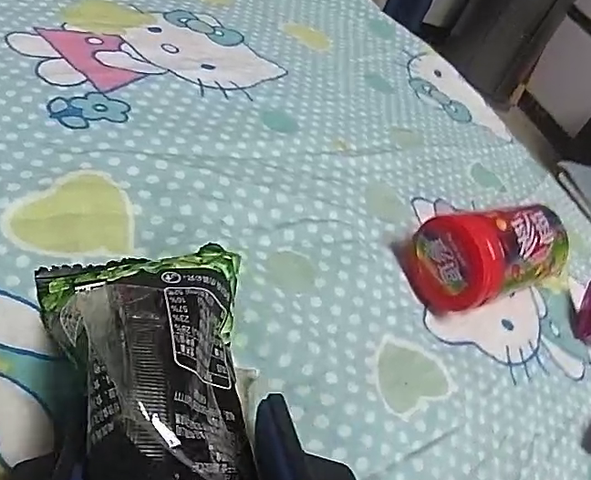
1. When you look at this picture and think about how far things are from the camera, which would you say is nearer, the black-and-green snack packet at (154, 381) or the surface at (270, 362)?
black-and-green snack packet at (154, 381)
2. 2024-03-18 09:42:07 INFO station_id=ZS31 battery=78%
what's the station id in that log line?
ZS31
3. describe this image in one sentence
A gripper is at a black and green packet on a light blue cartoon-print sheet, with a red-capped candy container lying on its side nearby.
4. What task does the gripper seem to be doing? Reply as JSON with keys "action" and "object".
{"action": "picking up or placing", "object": "black and green snack packet"}
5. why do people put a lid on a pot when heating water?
A lid traps heat and steam, so the water boils faster.
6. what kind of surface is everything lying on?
a patterned cartoon cat bedsheet
